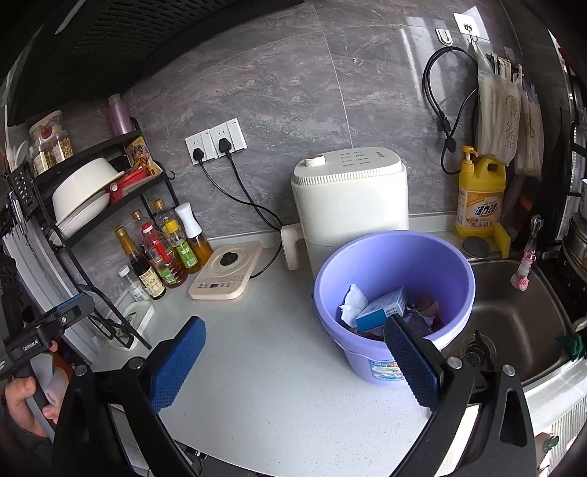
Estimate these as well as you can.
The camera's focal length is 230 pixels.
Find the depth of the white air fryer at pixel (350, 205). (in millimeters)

329 mm

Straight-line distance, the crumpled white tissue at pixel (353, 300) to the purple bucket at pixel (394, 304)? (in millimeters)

85 mm

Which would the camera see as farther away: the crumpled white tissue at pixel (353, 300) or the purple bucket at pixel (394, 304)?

the crumpled white tissue

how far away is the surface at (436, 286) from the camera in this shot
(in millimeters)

280 mm

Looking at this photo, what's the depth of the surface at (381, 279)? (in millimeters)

347 mm

